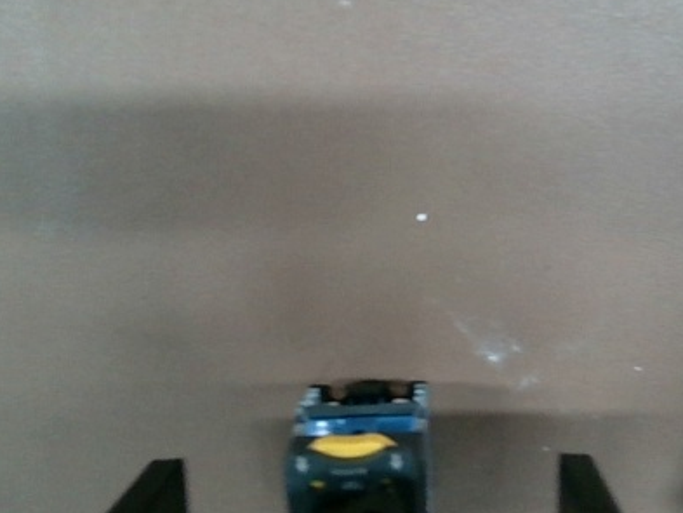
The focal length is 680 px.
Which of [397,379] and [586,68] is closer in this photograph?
[586,68]

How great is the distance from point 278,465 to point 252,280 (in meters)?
0.049

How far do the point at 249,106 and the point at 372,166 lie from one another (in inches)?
1.21

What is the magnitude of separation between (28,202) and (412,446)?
10.5 cm

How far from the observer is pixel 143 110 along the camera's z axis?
15.6 cm

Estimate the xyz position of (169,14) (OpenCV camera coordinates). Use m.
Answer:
(-0.037, -0.053, 0.150)

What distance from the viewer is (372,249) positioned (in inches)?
6.26

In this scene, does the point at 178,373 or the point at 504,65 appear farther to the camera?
the point at 178,373

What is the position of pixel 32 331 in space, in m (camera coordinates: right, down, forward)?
(-0.075, 0.018, 0.174)

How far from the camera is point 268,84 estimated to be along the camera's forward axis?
15.1 cm

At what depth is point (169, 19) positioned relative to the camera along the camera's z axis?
0.150m

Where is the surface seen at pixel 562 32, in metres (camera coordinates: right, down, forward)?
(0.048, -0.049, 0.141)

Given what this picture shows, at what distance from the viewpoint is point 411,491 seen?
13.1 cm

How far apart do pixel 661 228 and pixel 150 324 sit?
0.408ft

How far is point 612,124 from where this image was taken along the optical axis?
14.5 centimetres

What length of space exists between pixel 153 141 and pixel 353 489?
0.088 m

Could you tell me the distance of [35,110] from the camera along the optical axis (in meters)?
0.159

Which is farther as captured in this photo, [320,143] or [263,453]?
[263,453]

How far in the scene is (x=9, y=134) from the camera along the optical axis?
16.1 cm

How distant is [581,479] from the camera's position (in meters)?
0.135

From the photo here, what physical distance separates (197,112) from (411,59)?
0.163ft
